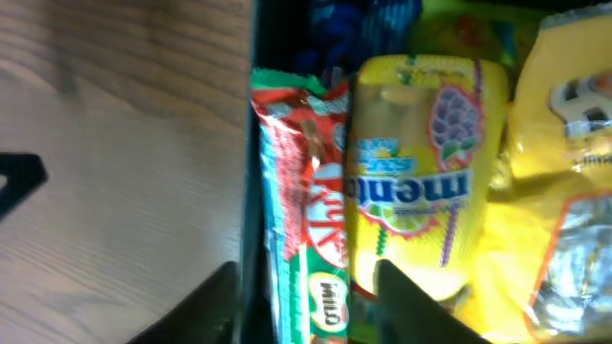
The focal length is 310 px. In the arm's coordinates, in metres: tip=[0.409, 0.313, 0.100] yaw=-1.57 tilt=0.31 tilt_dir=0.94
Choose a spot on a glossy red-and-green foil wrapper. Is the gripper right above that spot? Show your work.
Glossy red-and-green foil wrapper: pixel (297, 220)
Where the gripper would land: (316, 253)
Gap right in the image ≈ -0.006 m
Gap up in the image ≈ 0.013 m
Image right, in the arm's axes = (cos(yaw), sin(yaw)) = (cos(-1.57), sin(-1.57)) = (0.001, -1.000)
Image up, in the arm's axes = (-sin(yaw), cos(yaw)) = (1.000, 0.001)
Move = gap right · image right + gap up · image up = -0.006 · (0.001, -1.000) + 0.013 · (1.000, 0.001) = (0.013, 0.006) m
Target = tip + move = (0.409, 0.313) + (0.013, 0.006) = (0.422, 0.319) m
Length of the move = √(0.013² + 0.006²) = 0.014 m
Lined up (within 0.02 m)? 0.014 < 0.02, so yes
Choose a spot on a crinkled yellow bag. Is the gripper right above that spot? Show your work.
Crinkled yellow bag: pixel (564, 143)
Where the gripper would land: (316, 253)
Gap right in the image ≈ 0.084 m
Gap up in the image ≈ 0.040 m
Image right, in the arm's axes = (cos(yaw), sin(yaw)) = (cos(-1.57), sin(-1.57)) = (0.001, -1.000)
Image up, in the arm's axes = (-sin(yaw), cos(yaw)) = (1.000, 0.001)
Move = gap right · image right + gap up · image up = 0.084 · (0.001, -1.000) + 0.040 · (1.000, 0.001) = (0.040, -0.084) m
Target = tip + move = (0.409, 0.313) + (0.040, -0.084) = (0.449, 0.229) m
Length of the move = √(0.040² + (-0.084)²) = 0.093 m
Lined up (within 0.02 m)? 0.093 ≥ 0.02, so no
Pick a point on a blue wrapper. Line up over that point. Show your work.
Blue wrapper: pixel (363, 19)
Where the gripper would land: (316, 253)
Gap right in the image ≈ 0.009 m
Gap up in the image ≈ 0.090 m
Image right, in the arm's axes = (cos(yaw), sin(yaw)) = (cos(-1.57), sin(-1.57)) = (0.001, -1.000)
Image up, in the arm's axes = (-sin(yaw), cos(yaw)) = (1.000, 0.001)
Move = gap right · image right + gap up · image up = 0.009 · (0.001, -1.000) + 0.090 · (1.000, 0.001) = (0.090, -0.009) m
Target = tip + move = (0.409, 0.313) + (0.090, -0.009) = (0.499, 0.304) m
Length of the move = √(0.090² + (-0.009)²) = 0.090 m
Lined up already (within 0.02 m)? 0.090 ≥ 0.02, so no
